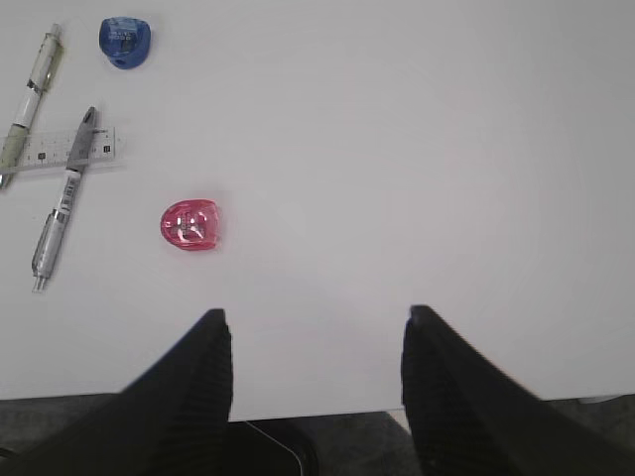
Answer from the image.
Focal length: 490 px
> What's the camera depth reading for the ruler at (45, 149)? Give it in m. Leave out the unit.
0.381
> Could you estimate how far the pink sharpener at (189, 226) is from the camera? Give it in m. Leave out the unit.
0.360
> Find how much deeper the point at (335, 461) is than the point at (544, 297) in this image. Give it in m. Leave out the unit.
0.734
> depth of the point at (125, 325)
Give it in m. Leave out the unit.
0.360
> For this image, is the point at (585, 163) less than 0.3 metres away from the camera?
no
> distance from camera to the point at (286, 352)? Give it in m. Leave out the unit.
0.355
